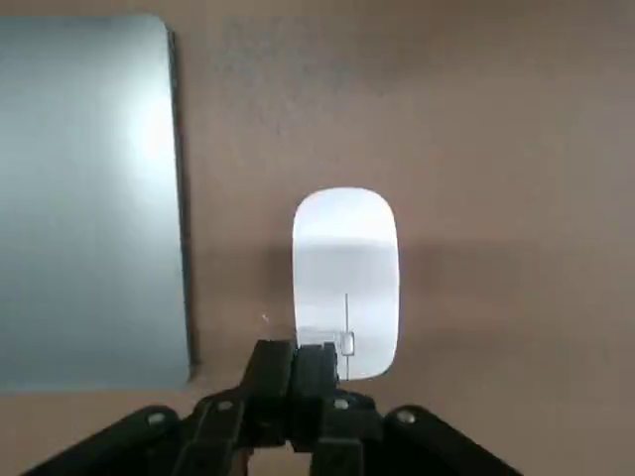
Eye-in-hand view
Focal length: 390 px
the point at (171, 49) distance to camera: 210 millimeters.
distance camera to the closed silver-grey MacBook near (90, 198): 216 millimeters.
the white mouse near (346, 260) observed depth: 213 millimeters.
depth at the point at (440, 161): 220 millimeters.
